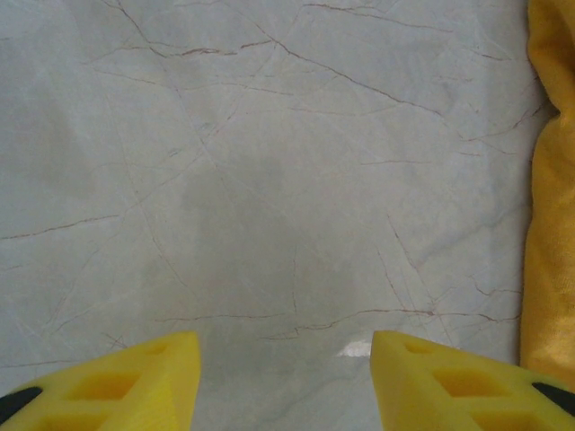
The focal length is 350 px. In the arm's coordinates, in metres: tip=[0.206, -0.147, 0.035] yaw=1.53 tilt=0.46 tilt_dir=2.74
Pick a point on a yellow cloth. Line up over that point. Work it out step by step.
Yellow cloth: at (548, 319)
Where the gripper would land: (274, 324)
Gap right in the picture ~ 0.091 m
Gap up in the picture ~ -0.001 m
Picture right, in the arm's axes = (cos(yaw), sin(yaw)) = (cos(1.53), sin(1.53)) = (0.041, 0.999)
Picture up, in the arm's axes = (-sin(yaw), cos(yaw)) = (-0.999, 0.041)
Move = gap right * picture right + gap up * picture up = 0.091 * (0.041, 0.999) + (-0.001) * (-0.999, 0.041) = (0.005, 0.091) m
New position = tip + move = (0.206, -0.147) + (0.005, 0.091) = (0.211, -0.056) m
Length of the move = sqrt(0.005**2 + 0.091**2) = 0.091 m
Lined up already (within 0.02 m)? 0.091 >= 0.02, so no
